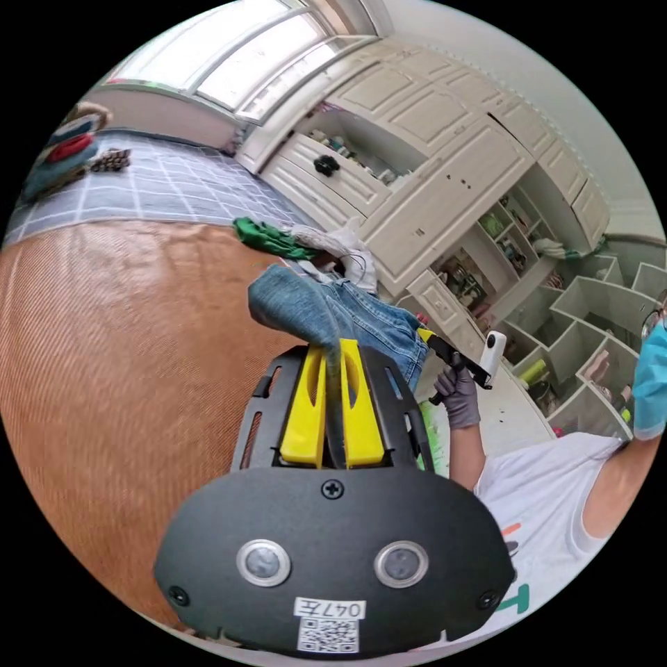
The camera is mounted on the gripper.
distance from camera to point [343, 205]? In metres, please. 1.78
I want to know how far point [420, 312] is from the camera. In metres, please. 1.84
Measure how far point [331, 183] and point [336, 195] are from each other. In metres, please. 0.18
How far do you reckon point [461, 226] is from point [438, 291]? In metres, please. 0.72
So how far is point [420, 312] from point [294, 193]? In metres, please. 1.94
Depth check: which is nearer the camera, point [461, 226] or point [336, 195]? point [461, 226]
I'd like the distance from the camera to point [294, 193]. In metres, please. 1.88
